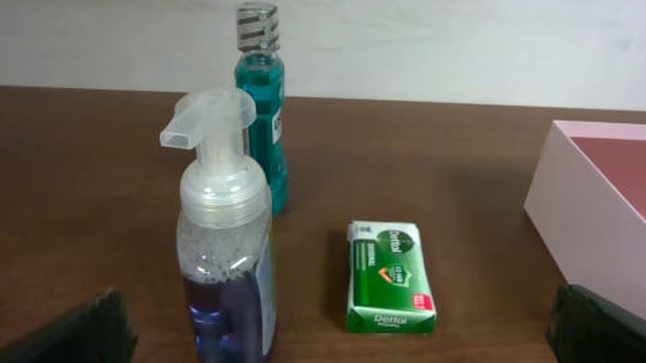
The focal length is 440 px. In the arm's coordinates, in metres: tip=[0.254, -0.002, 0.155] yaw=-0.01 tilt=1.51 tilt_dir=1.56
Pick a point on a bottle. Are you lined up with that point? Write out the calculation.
Bottle: at (226, 217)
Where the gripper would land if it went straight down: below the image
Offset right in the image: about -0.051 m
Offset up in the image: about 0.091 m
Image right, in the arm's axes = (cos(yaw), sin(yaw)) = (cos(-0.01), sin(-0.01)) = (1.000, -0.010)
Image up, in the arm's axes = (-sin(yaw), cos(yaw)) = (0.010, 1.000)
Move = offset right * image right + offset up * image up = -0.051 * (1.000, -0.010) + 0.091 * (0.010, 1.000) = (-0.050, 0.092) m
Goal = tip + move = (0.254, -0.002) + (-0.050, 0.092) = (0.204, 0.090) m
Length of the move = sqrt((-0.050)^2 + 0.092^2) = 0.105 m
Lined up (within 0.02 m)? 0.105 >= 0.02, so no
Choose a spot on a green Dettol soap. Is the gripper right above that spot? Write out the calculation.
Green Dettol soap: at (392, 305)
Where the gripper would land if it went straight down: below the image
Offset right in the image: about 0.038 m
Offset up in the image: about 0.128 m
Image right, in the arm's axes = (cos(yaw), sin(yaw)) = (cos(-0.01), sin(-0.01)) = (1.000, -0.010)
Image up, in the arm's axes = (-sin(yaw), cos(yaw)) = (0.010, 1.000)
Move = offset right * image right + offset up * image up = 0.038 * (1.000, -0.010) + 0.128 * (0.010, 1.000) = (0.039, 0.128) m
Goal = tip + move = (0.254, -0.002) + (0.039, 0.128) = (0.293, 0.126) m
Length of the move = sqrt(0.039^2 + 0.128^2) = 0.134 m
Lined up (within 0.02 m)? 0.134 >= 0.02, so no
